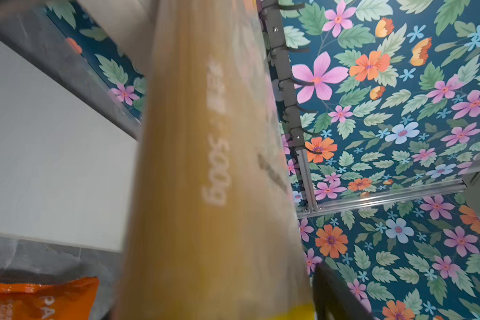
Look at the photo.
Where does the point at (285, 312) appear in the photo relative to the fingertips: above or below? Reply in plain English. In the photo, the point at (285, 312) is below the fingertips.
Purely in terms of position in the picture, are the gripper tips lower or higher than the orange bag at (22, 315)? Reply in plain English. The gripper tips are higher in the picture.
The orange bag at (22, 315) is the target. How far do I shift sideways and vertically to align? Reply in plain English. Aligning the claw with the orange bag in the end effector's frame takes 9.8 inches to the left and 7.8 inches down.
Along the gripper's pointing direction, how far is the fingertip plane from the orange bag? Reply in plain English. Ignoring sideways offset, the orange bag is ahead of the fingertips along the gripper's pointing direction by 3.8 inches.
